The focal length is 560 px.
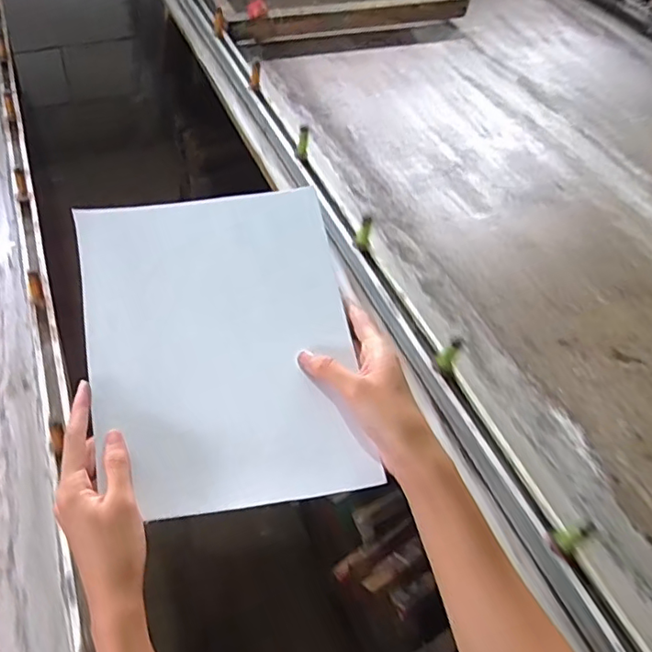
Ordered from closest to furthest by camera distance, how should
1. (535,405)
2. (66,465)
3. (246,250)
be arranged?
(66,465), (246,250), (535,405)

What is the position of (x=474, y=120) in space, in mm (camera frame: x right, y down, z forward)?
(223, -323, 986)

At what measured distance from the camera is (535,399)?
638 millimetres

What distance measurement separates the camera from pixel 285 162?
815mm

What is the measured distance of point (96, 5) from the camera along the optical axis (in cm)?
179.5

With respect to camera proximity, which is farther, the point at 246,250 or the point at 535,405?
the point at 535,405

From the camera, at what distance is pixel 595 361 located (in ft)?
2.26

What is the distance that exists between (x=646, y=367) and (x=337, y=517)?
607 millimetres

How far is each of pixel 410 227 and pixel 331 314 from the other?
1.200 feet

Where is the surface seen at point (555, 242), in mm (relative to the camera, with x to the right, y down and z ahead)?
(291, -105, 824)

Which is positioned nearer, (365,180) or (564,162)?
(365,180)

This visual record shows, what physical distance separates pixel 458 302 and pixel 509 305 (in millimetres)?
60

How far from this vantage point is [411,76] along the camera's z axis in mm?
1061

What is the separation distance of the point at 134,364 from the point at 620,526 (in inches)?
18.18

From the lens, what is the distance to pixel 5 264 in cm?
69.4

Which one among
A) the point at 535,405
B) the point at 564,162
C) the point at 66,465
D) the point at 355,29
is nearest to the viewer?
the point at 66,465

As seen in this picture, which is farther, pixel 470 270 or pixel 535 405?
pixel 470 270

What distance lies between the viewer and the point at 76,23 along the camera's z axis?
1.82 m

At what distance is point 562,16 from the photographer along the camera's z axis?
51.65 inches

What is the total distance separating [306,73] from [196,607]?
3.759 feet

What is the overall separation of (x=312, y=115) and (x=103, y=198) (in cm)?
153.5

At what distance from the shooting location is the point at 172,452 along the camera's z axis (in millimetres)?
386

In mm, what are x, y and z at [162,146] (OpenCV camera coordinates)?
(-640, -682, 2114)
